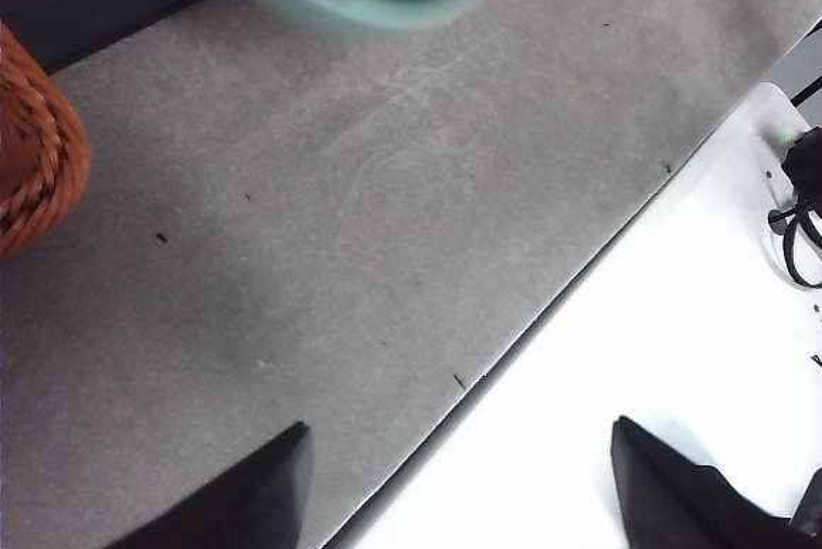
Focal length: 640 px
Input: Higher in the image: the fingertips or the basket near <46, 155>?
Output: the basket near <46, 155>
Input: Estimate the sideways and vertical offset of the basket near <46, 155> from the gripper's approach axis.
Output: 14.4 centimetres left, then 3.4 centimetres up
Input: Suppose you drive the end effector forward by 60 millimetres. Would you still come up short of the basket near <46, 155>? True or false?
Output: true
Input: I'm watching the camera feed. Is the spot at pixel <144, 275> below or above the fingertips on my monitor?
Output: above
